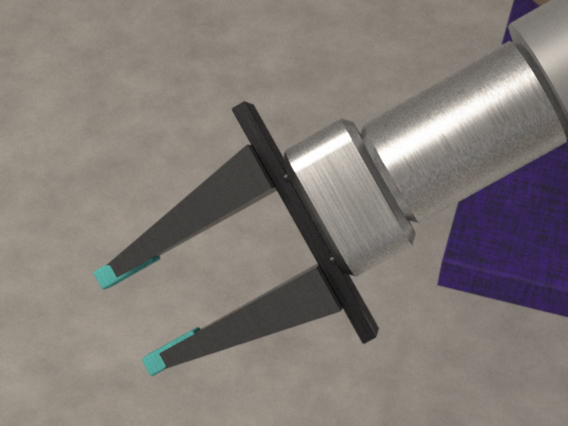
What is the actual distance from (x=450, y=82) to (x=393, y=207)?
49mm

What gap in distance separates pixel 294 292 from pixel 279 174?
4.3 cm

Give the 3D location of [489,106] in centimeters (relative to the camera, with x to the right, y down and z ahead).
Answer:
(7.1, -3.7, 44.1)

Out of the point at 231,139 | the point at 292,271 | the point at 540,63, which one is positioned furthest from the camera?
the point at 231,139

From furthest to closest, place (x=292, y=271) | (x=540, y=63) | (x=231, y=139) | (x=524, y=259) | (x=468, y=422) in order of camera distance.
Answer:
(x=231, y=139), (x=292, y=271), (x=468, y=422), (x=524, y=259), (x=540, y=63)

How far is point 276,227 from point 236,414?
1.028ft

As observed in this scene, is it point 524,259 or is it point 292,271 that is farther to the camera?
point 292,271

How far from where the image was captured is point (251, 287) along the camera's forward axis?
5.614 feet

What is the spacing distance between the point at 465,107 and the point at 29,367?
1.251 m

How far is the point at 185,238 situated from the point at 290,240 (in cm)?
131.0

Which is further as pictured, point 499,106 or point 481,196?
point 481,196

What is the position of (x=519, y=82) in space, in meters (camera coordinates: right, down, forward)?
(0.081, -0.045, 0.440)

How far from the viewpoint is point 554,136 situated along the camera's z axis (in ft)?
1.464

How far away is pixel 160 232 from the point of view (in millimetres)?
464

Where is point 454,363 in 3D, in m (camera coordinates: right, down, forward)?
(0.219, 0.193, 1.640)

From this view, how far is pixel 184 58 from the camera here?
2.021 m

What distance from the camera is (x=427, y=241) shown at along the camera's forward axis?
1.779 m

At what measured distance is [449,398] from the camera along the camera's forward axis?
1603 mm

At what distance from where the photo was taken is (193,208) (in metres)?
0.459

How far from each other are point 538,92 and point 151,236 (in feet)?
0.481

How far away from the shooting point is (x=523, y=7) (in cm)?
108.8

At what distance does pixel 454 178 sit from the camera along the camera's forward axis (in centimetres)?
44.7
